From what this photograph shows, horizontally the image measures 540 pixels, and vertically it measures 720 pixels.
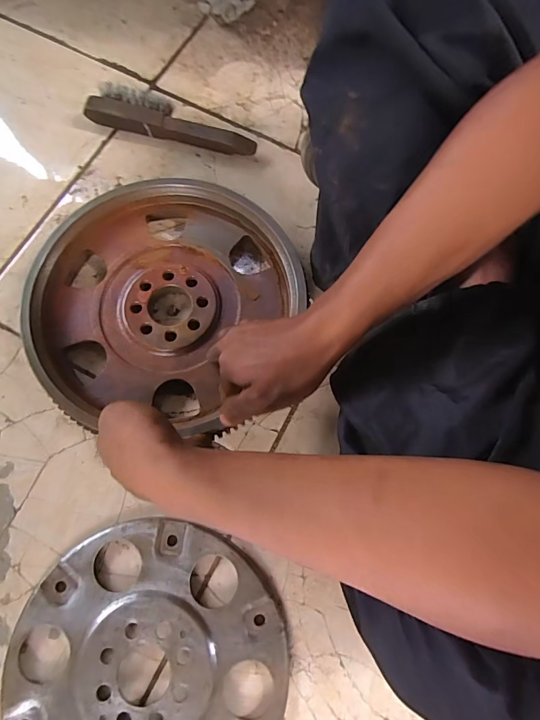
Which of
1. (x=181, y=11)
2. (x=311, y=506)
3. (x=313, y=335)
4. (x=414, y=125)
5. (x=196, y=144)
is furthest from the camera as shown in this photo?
(x=181, y=11)

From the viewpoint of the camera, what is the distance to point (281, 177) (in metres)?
0.55

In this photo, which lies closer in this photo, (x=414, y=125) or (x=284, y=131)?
(x=414, y=125)

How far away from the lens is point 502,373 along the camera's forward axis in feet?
0.97

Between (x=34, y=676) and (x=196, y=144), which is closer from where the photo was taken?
(x=34, y=676)

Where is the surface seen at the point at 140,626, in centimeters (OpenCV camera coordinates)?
(-12.6, 25.9, 38.4)

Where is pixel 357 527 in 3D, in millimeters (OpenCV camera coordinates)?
(46, 87, 205)

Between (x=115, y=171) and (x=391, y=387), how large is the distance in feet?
1.52

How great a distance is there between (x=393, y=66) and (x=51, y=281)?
410 mm

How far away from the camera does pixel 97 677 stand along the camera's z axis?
371 millimetres

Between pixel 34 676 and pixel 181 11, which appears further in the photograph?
pixel 181 11

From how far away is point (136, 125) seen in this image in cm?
53.9

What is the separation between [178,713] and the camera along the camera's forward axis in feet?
1.20

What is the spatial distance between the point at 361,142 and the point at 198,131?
258mm

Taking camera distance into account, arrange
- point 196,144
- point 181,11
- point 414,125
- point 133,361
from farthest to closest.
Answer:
1. point 181,11
2. point 196,144
3. point 133,361
4. point 414,125

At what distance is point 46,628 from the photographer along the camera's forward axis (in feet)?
1.25

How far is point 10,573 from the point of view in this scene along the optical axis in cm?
40.3

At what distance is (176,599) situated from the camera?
393 millimetres

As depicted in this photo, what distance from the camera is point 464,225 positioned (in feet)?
0.92

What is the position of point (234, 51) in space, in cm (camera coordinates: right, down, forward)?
(-5.4, -47.2, 60.4)

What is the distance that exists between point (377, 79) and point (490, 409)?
297 millimetres

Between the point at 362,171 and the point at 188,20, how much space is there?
1.543 feet

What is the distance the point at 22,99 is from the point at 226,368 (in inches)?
20.92
